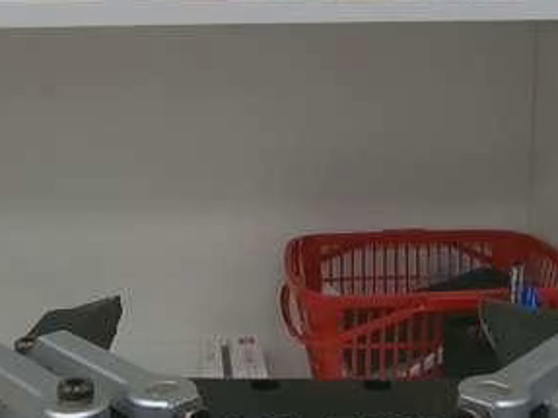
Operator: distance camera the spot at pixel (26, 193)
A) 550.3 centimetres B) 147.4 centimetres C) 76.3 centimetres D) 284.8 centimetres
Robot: C
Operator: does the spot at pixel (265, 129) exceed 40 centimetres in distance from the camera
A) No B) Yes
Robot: B
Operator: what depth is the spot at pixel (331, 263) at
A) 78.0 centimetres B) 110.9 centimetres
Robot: A
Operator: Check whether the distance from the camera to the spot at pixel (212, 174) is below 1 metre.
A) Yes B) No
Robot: A
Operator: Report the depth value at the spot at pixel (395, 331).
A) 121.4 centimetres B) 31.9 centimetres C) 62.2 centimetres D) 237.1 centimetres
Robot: C
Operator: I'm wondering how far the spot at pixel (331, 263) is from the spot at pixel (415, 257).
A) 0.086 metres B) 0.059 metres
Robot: A
